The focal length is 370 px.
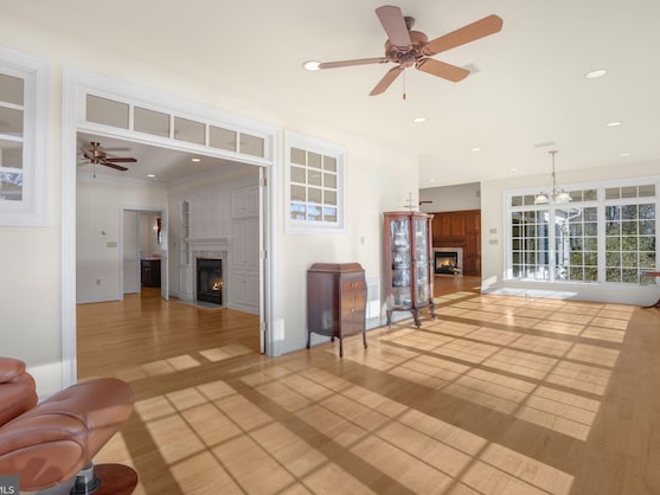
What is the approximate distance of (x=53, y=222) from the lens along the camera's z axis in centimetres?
255

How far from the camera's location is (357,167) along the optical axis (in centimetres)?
520

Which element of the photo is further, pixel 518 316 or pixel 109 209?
pixel 109 209

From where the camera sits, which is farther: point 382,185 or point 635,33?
point 382,185

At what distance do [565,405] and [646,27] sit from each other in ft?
9.21

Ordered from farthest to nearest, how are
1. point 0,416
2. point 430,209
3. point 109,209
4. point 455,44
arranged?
1. point 430,209
2. point 109,209
3. point 455,44
4. point 0,416

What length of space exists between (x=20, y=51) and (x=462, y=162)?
6711 mm

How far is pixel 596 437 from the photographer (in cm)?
236

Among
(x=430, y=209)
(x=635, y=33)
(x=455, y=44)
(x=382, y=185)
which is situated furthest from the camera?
(x=430, y=209)

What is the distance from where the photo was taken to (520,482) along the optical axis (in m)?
1.91

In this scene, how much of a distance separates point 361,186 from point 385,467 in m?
3.86

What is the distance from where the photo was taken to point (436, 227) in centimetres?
1372

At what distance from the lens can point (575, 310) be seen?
6.81m

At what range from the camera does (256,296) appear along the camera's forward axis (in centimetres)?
643

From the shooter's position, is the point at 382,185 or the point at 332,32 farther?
the point at 382,185

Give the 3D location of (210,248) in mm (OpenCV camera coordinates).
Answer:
(-2498, 12, 7570)

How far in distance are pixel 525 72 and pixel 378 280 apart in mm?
3124

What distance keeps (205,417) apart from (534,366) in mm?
3126

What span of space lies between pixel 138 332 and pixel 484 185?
8.21 m

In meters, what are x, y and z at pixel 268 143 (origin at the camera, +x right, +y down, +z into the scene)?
(-0.69, -1.14, 4.05)

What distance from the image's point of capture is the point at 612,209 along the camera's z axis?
7746 millimetres

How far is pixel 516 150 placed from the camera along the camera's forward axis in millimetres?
6359

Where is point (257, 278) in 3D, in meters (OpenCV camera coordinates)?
(-1.27, 0.55, 6.41)
